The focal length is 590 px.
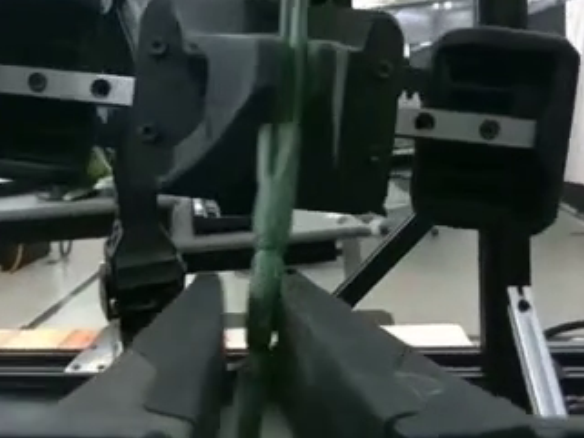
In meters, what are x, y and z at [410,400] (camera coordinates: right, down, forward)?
(0.012, 0.019, 0.064)

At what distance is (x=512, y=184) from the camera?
0.663ft

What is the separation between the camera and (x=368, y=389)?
6.7 centimetres

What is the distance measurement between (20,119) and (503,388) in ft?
1.736

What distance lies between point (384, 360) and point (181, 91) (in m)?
0.115

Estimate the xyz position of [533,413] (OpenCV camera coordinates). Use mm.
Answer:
(194, 159, 525)

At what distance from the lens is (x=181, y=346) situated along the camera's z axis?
0.242ft

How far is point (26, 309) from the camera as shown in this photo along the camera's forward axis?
3284 mm

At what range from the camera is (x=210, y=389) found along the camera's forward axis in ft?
0.233

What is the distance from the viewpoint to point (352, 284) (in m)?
0.587

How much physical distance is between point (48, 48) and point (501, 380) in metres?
0.531

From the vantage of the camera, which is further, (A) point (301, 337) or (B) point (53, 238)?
(B) point (53, 238)

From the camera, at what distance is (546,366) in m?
0.541

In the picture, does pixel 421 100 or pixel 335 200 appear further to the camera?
pixel 421 100

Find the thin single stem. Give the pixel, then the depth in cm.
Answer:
(268, 255), 10.3 cm

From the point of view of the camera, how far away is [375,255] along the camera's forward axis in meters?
0.579

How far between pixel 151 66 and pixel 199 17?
20 mm

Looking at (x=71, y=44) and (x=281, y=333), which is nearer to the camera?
(x=281, y=333)
